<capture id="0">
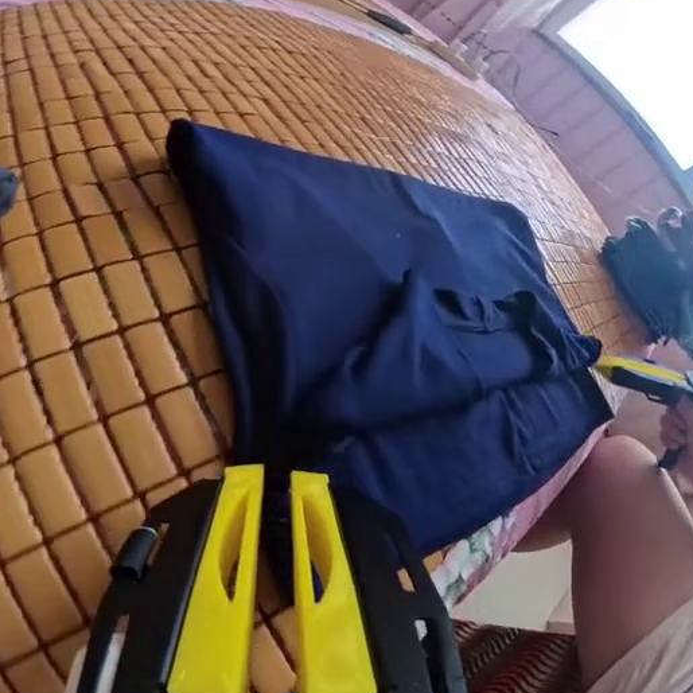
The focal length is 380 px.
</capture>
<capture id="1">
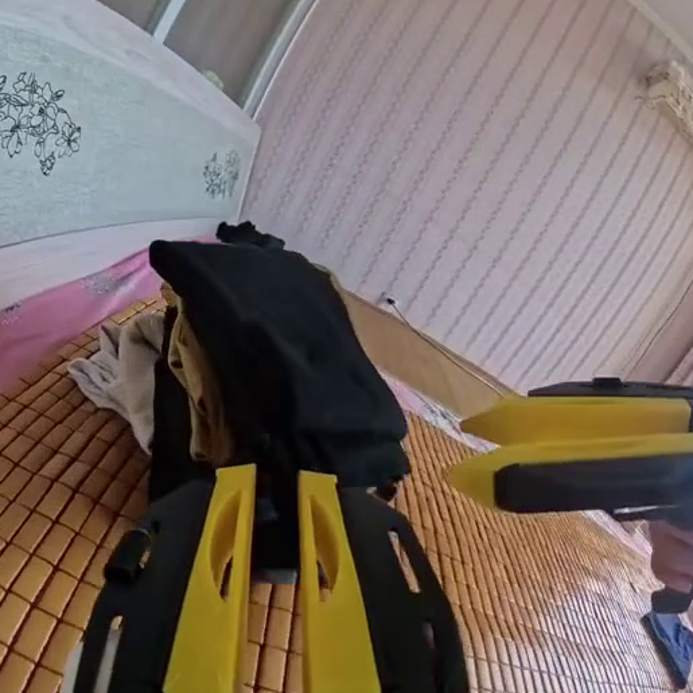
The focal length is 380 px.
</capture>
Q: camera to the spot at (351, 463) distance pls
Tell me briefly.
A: Approximately 270 mm.
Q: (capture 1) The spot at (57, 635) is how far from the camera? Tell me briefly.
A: Roughly 173 mm from the viewpoint.
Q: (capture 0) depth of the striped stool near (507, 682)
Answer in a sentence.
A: Its depth is about 350 mm.
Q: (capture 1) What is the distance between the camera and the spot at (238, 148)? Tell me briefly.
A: 1539 mm or so.
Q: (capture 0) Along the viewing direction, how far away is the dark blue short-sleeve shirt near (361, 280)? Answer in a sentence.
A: It's 280 mm away.
